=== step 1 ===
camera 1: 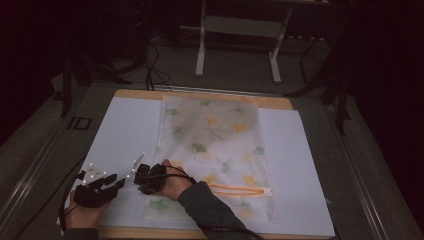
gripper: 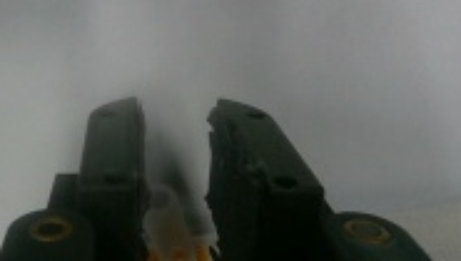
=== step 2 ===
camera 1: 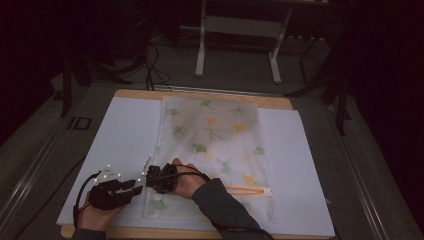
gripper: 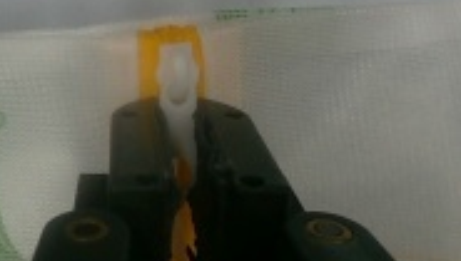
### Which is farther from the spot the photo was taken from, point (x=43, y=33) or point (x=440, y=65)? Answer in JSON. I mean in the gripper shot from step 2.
{"value": "point (x=440, y=65)"}

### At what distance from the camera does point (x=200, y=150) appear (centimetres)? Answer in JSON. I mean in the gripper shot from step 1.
{"value_cm": 12.5}

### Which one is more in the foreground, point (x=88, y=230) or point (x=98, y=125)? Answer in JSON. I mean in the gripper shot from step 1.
{"value": "point (x=88, y=230)"}

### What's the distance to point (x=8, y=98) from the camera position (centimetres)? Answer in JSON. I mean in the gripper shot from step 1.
{"value_cm": 11.9}

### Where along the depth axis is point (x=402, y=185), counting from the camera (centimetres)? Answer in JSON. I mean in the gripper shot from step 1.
{"value_cm": 13.3}

